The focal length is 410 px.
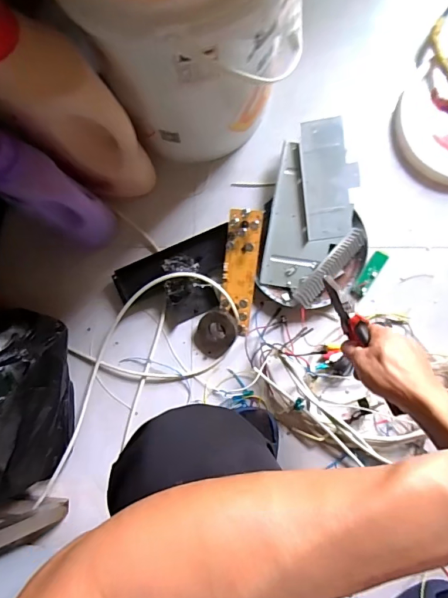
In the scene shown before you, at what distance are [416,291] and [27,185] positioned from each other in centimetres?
61.8

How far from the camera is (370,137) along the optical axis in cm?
74.2

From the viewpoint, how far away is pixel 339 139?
2.352 ft

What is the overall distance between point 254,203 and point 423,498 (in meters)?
0.614

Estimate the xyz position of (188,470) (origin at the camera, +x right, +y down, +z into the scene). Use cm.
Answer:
(-2.2, 10.8, 24.8)

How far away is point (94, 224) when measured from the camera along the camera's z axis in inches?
25.76

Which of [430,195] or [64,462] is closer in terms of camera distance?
[64,462]

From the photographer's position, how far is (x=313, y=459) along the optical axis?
693 millimetres

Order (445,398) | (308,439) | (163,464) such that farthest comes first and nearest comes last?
(308,439)
(445,398)
(163,464)

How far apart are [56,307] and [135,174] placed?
27.2 centimetres

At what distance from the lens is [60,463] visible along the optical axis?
2.179 ft

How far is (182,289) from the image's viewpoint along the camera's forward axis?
696mm

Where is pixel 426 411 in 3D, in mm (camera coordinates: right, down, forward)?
(197, 110, 401)

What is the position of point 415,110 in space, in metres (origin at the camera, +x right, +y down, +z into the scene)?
(0.319, -0.311, 0.749)

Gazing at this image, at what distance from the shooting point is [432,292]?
71.8 cm

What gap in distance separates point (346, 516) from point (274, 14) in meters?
0.538

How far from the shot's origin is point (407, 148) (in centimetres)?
74.5

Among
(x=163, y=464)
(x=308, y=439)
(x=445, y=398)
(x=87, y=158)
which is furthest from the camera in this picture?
(x=308, y=439)

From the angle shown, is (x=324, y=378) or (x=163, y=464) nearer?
(x=163, y=464)

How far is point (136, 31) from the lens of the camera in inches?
17.96

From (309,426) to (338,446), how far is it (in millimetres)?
59

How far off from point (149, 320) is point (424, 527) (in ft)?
1.959

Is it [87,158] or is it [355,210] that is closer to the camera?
[87,158]
